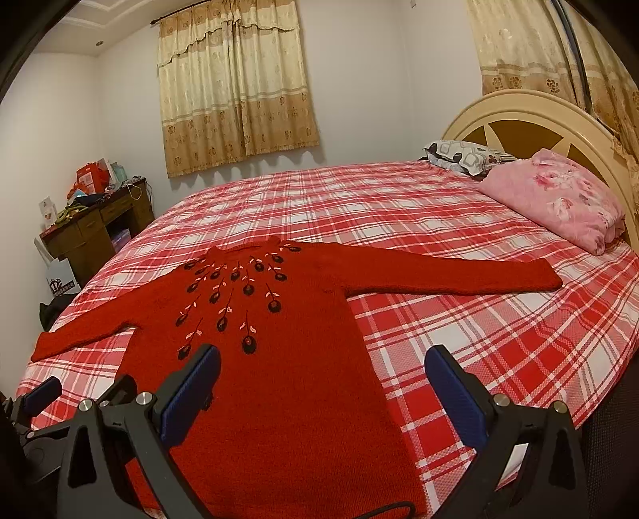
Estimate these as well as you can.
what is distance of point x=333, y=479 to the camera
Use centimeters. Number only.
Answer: 15.2
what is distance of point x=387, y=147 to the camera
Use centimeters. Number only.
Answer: 228.1
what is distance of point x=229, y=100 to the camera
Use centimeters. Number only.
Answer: 179.2
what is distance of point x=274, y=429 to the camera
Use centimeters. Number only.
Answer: 19.8
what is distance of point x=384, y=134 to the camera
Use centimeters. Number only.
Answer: 220.2
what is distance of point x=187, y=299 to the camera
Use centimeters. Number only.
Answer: 38.8
